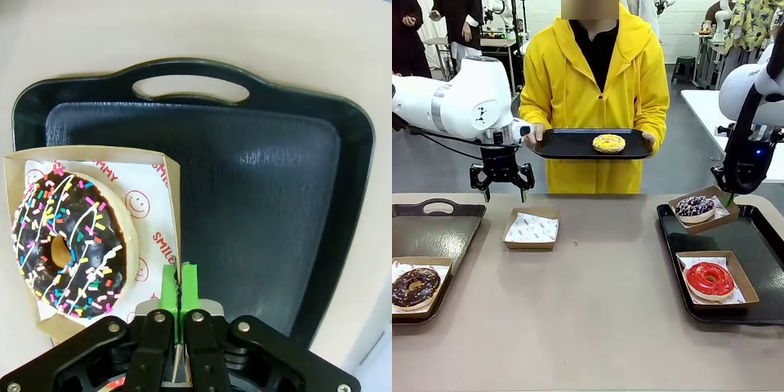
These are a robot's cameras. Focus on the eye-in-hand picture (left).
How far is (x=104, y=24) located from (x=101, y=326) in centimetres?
21.8

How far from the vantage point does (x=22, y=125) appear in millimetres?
210

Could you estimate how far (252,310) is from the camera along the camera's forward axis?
0.284 m

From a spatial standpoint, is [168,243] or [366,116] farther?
[366,116]

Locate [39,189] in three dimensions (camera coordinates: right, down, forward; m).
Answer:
(-0.091, -0.004, 0.156)

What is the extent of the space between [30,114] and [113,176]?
0.119 m

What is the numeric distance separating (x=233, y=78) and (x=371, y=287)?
10.22 inches

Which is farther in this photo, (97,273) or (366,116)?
(366,116)

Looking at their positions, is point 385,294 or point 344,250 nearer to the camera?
point 344,250

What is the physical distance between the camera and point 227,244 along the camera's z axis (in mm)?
258

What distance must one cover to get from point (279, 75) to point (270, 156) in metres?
0.065

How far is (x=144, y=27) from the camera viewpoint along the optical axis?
0.204 m

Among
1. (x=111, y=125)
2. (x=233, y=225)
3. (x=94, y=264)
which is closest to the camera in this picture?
(x=94, y=264)

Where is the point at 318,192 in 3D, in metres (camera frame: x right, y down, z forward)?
(0.104, -0.003, 0.238)

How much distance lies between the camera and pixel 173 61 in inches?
7.01

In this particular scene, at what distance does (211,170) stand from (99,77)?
0.368 ft

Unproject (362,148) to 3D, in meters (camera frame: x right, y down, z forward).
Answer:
(0.132, -0.038, 0.207)

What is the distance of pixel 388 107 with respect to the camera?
0.213 metres

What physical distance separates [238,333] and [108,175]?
4.24 inches

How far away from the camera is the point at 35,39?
0.677 feet

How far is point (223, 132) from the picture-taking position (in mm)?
226

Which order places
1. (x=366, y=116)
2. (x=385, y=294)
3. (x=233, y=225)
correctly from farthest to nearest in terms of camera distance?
(x=385, y=294) → (x=233, y=225) → (x=366, y=116)

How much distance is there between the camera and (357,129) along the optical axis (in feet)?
0.671
